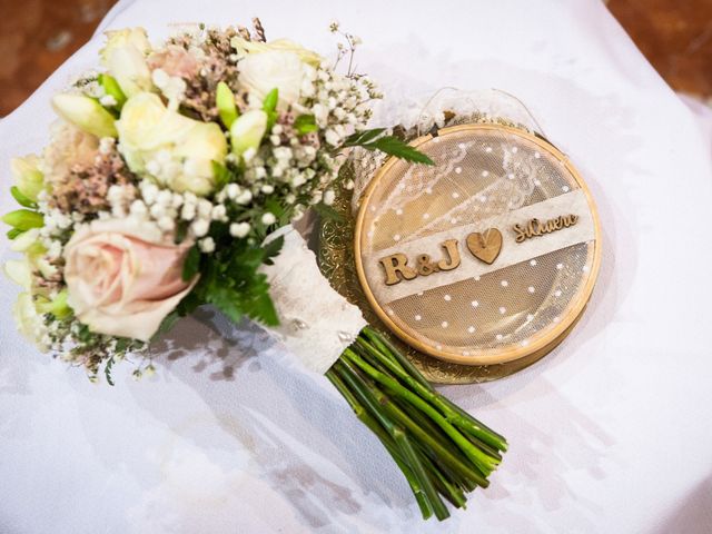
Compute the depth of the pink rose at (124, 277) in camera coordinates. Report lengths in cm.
39.2cm

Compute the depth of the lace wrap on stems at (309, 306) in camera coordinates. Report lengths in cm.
47.6cm

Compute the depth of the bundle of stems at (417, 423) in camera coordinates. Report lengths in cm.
49.4cm

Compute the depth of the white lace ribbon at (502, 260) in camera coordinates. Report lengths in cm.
52.0cm

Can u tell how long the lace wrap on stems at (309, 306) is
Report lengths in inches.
3.2in

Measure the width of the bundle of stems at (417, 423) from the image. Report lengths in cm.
4.5cm

